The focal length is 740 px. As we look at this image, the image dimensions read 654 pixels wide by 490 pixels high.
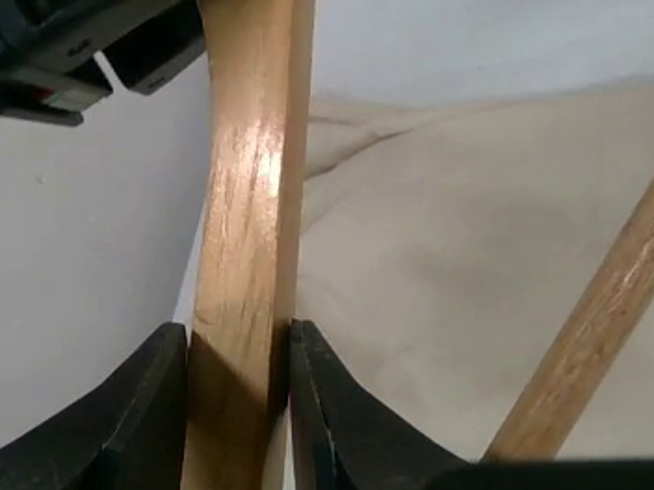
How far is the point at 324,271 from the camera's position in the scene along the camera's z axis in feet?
1.830

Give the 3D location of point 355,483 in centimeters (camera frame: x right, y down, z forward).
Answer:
(0.3, 2.2, 6.9)

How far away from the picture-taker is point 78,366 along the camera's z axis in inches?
32.61

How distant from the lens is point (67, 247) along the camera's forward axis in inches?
31.58

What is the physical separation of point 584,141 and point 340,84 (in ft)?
0.895

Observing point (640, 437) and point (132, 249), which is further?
point (132, 249)

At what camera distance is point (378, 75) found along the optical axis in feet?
1.866

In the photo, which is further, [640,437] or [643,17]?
[643,17]

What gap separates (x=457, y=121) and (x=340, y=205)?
0.415ft

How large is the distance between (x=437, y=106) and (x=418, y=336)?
0.157 m

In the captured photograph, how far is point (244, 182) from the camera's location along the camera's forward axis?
135 millimetres

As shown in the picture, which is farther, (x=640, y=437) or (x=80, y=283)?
(x=80, y=283)

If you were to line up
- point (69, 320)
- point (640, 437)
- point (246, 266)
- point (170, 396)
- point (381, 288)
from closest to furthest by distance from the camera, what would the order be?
point (170, 396), point (246, 266), point (640, 437), point (381, 288), point (69, 320)

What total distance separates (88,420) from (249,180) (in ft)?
0.189

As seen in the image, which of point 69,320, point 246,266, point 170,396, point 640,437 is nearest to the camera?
point 170,396

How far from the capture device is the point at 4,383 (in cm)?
78.6

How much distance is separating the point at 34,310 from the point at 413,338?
508mm

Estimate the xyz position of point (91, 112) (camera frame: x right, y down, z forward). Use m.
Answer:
(-0.261, -0.147, 0.794)

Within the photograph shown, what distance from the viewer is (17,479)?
70 mm

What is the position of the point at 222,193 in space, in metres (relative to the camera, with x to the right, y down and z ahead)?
(-0.020, -0.010, 0.136)

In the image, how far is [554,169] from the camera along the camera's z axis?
1.295 feet

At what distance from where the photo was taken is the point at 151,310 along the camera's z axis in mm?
865

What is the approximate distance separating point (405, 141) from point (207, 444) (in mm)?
401
